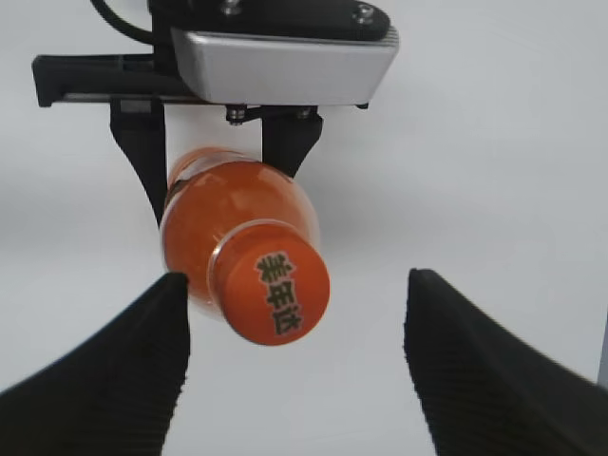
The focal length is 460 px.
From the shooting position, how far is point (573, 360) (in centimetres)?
44.9

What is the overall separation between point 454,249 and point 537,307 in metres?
0.10

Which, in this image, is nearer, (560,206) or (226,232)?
(226,232)

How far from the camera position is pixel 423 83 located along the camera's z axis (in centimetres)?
36.8

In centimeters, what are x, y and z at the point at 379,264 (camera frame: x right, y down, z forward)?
(6.0, 4.5, 38.3)

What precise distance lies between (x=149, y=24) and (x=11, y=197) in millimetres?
145

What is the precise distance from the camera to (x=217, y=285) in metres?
0.12

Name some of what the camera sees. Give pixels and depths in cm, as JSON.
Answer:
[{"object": "cap", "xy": [277, 295], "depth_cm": 11.6}]

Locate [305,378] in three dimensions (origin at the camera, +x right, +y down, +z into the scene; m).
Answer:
(-0.001, 0.137, 0.381)

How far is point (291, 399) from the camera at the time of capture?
38.1 cm

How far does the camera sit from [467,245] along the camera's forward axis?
40.1 cm

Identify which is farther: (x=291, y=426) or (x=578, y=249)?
(x=578, y=249)

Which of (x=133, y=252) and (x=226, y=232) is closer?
(x=226, y=232)

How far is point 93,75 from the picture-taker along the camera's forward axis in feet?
0.67

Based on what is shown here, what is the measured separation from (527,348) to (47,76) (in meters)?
0.20

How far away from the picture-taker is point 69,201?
318 mm

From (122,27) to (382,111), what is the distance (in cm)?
21.6

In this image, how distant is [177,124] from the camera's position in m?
0.33
